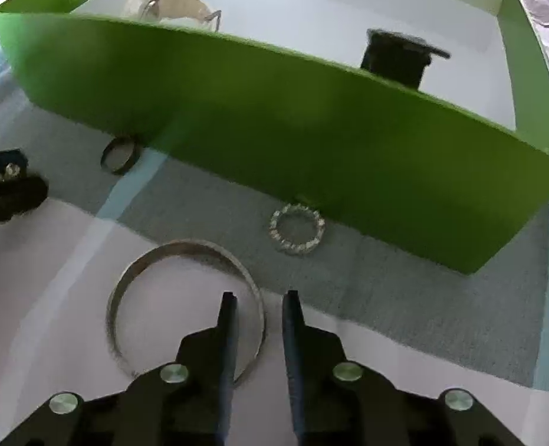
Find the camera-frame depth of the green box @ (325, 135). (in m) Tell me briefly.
Around 0.11 m.

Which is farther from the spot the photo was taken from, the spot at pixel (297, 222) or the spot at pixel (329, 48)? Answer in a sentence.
That would be the spot at pixel (329, 48).

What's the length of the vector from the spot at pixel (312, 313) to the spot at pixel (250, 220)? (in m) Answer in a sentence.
I get 0.05 m.

